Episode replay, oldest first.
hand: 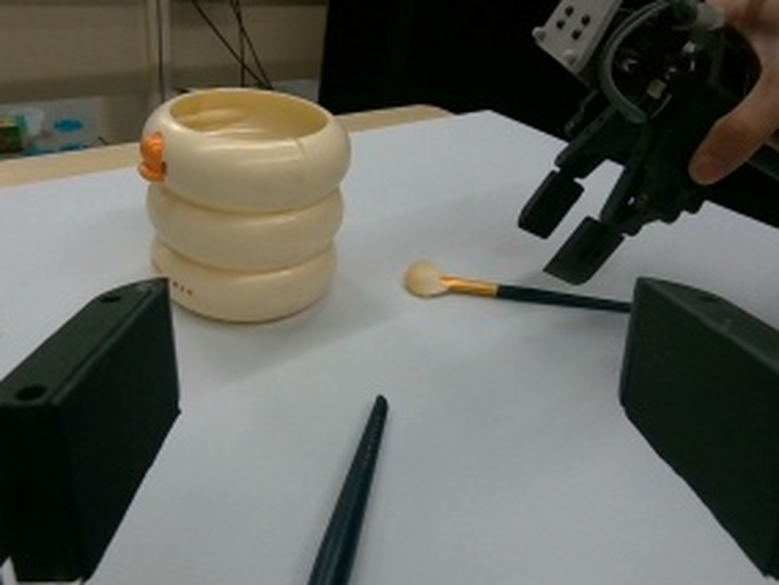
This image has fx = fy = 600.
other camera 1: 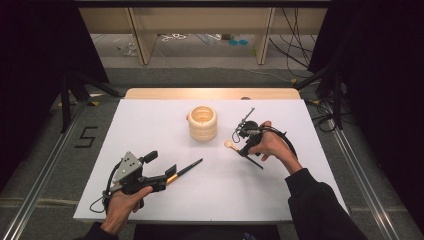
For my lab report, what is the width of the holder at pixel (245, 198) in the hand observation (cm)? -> 9.7 centimeters
